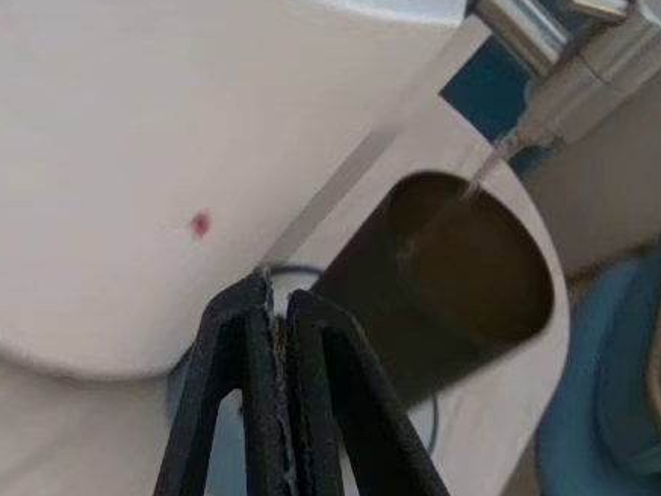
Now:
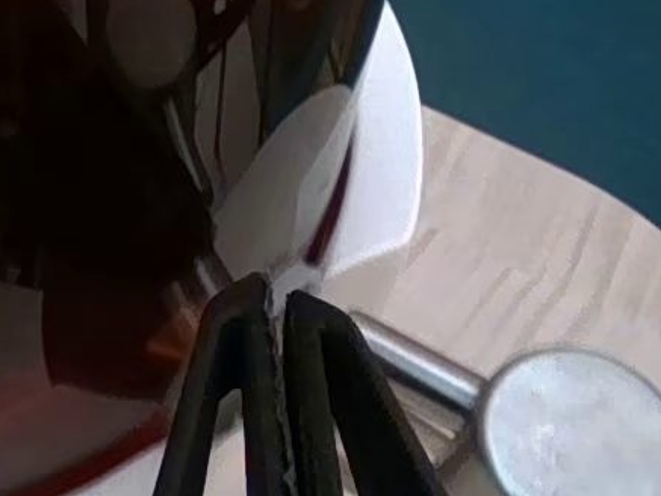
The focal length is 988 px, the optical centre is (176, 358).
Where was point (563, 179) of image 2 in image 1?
[450, 121]
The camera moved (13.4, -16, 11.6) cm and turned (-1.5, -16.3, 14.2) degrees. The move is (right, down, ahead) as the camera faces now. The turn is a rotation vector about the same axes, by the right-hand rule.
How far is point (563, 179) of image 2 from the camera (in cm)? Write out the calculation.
In image 1: (450, 121)
Lens distortion: small
With the camera's turn undone = (450, 121) rotated by (1.5, 16.3, -14.2) degrees = (705, -43)
Shift in y = -43 - 179 = -222 px
Pixels from centre = -43 - 358 = -401 px
Depth = (focal length * move down - pixels from centre * move ahead) / shift = (988 * (-16) - (-401) * 11.6) / (-222) = (-15808 - (-4651.6)) / (-222) = -11156.4 / (-222) = 50.3 cm
